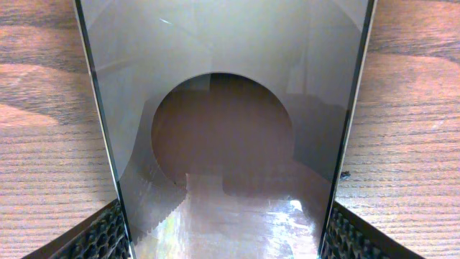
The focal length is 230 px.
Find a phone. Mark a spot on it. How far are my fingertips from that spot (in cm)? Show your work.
Where the fingertips would meet: pixel (229, 212), depth ≈ 9.5 cm
Phone: pixel (226, 76), depth ≈ 6.7 cm
Ahead = object depth − fingertip depth = 6.7 − 9.5 = -2.8 cm
Right of the fingertips ≈ -0.1 cm
Down from the fingertips ≈ -4.9 cm
Total distance = √(ahead² + right² + down²) = √((-2.8)² + (-0.1)² + (-4.9)²) = 5.6 cm
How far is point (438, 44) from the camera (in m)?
0.069
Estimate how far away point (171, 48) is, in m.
0.064
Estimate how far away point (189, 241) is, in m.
0.089
